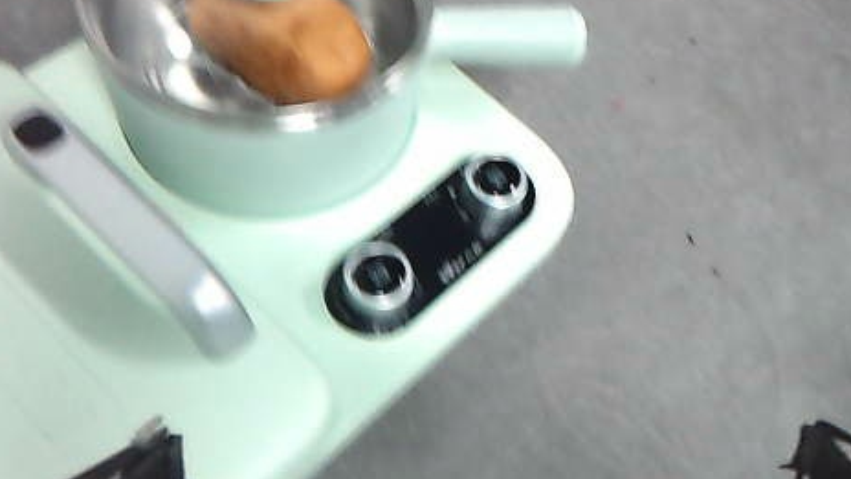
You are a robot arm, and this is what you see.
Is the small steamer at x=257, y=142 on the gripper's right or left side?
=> left
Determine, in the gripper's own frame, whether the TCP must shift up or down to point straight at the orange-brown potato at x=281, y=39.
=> up
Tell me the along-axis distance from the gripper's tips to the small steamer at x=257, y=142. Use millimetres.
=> 245
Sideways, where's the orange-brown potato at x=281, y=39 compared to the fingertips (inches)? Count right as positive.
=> -3.7
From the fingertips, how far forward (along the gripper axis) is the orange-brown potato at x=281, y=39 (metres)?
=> 0.277
